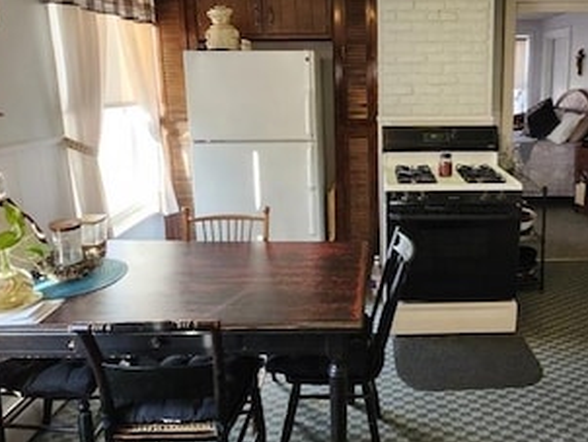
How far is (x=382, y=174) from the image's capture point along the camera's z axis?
3.55m

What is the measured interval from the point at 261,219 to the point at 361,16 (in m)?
1.85

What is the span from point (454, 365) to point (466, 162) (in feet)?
4.92

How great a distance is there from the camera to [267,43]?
4.00 meters

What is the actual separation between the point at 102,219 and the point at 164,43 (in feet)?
6.94

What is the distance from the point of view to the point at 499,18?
3.74 meters

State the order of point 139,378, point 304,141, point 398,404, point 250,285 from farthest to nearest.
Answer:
point 304,141 → point 398,404 → point 250,285 → point 139,378

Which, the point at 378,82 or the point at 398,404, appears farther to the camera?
the point at 378,82

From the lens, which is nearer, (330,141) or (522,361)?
(522,361)

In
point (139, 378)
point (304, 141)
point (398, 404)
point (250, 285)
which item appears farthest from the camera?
point (304, 141)

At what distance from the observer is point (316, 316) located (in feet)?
5.70

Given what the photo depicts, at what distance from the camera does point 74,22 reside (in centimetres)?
294

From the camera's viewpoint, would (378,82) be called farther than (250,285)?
Yes

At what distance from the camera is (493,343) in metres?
2.94

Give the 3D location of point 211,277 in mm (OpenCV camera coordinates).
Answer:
(-292, 206, 2144)

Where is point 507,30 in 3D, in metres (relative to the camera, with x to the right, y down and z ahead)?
(1.63, -1.45, 3.75)

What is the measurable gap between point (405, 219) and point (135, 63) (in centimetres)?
211

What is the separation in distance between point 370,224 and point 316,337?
2408mm

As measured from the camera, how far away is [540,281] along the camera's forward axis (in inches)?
142

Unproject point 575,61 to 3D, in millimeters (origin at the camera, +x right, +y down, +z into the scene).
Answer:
(3428, -1942, 5900)

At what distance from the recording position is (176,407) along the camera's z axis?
6.10 ft

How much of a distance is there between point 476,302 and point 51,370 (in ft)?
6.92

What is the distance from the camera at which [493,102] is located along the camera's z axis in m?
3.83
